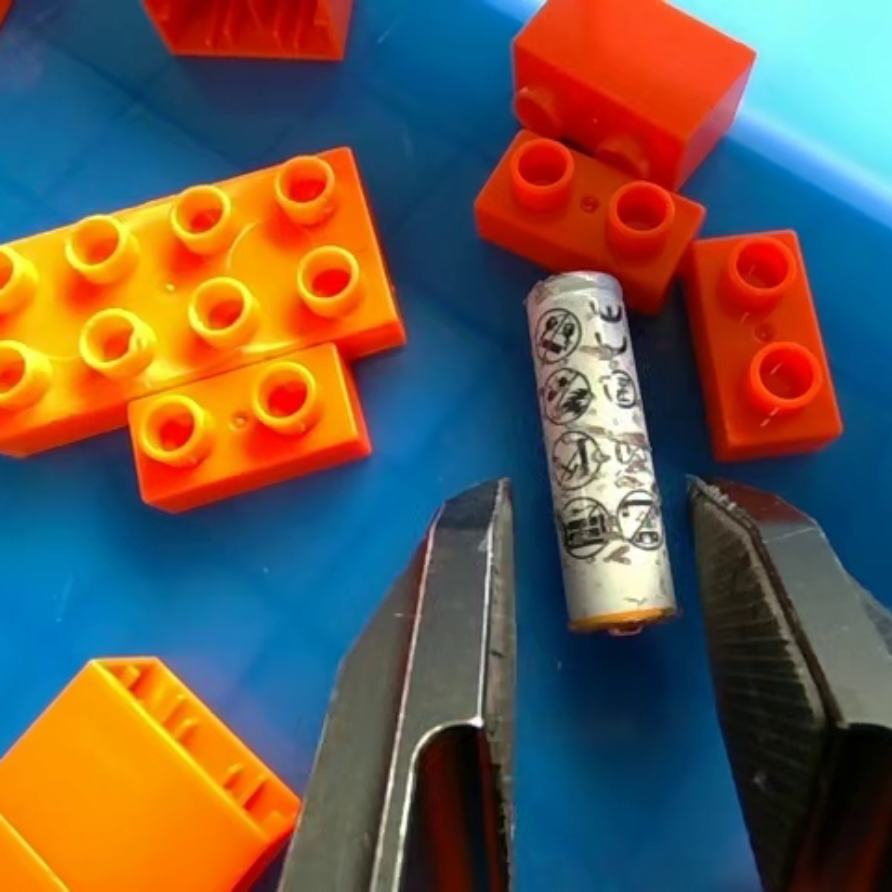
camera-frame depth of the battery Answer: 10.0 centimetres
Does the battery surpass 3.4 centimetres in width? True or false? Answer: False
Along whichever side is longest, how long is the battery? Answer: 5.0 centimetres
